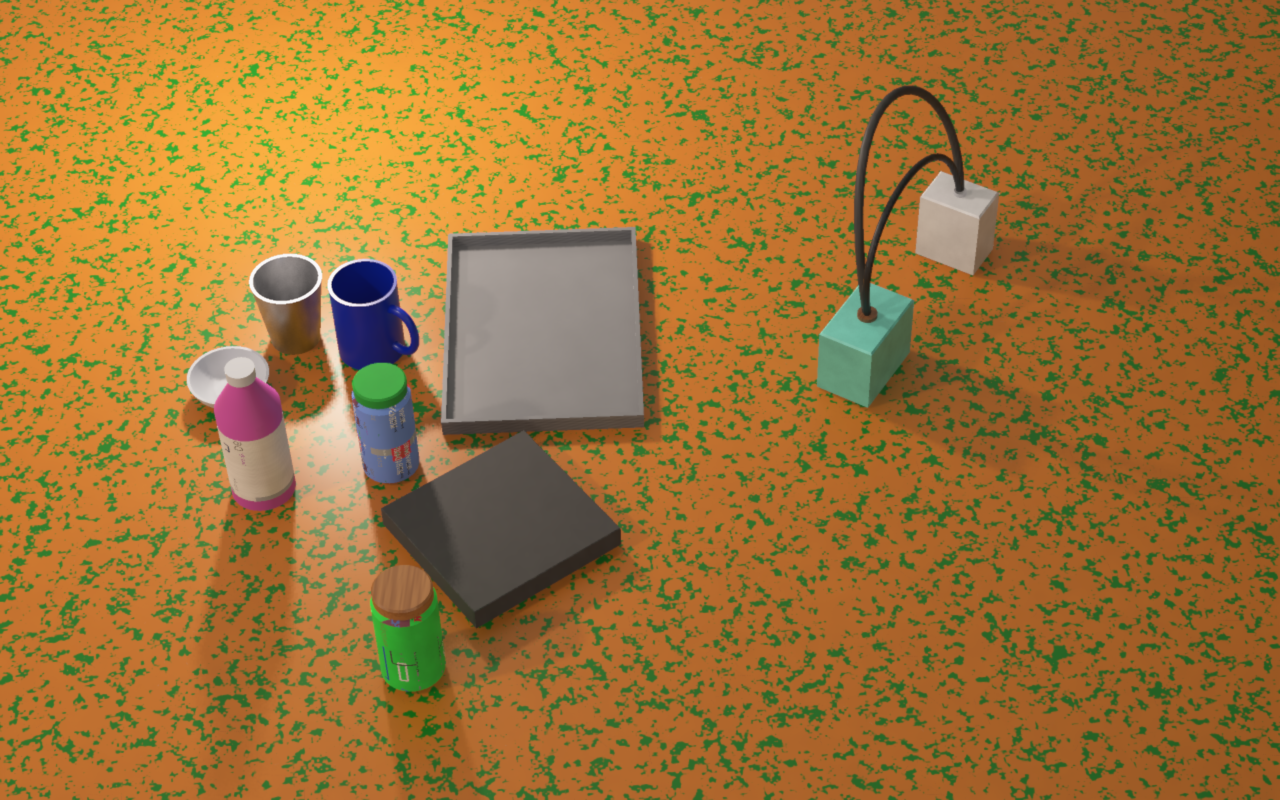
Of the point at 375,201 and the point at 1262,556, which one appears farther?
the point at 375,201

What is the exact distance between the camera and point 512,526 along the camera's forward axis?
2395 millimetres

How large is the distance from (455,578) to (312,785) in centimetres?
26.2

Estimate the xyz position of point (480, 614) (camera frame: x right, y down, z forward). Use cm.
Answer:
(-15.9, 21.3, 232.7)

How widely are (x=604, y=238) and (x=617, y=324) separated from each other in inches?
5.51

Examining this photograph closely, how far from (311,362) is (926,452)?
0.687m

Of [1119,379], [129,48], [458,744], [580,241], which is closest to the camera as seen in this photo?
[458,744]

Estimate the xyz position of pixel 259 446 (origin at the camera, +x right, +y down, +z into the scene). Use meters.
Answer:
(-0.388, 0.047, 2.385)

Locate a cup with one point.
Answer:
(289, 301)

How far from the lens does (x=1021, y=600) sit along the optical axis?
234.9 centimetres

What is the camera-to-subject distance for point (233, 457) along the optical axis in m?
2.400

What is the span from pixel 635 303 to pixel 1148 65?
0.778m

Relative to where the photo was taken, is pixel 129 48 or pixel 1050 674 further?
pixel 129 48

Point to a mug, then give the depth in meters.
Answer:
(369, 314), 2.531 meters

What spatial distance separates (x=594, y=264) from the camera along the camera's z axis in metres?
2.700

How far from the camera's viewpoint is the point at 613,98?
2.914 metres

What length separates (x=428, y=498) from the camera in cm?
242.4

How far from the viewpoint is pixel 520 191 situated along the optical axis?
2796mm

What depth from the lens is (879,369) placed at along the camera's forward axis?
251.9cm
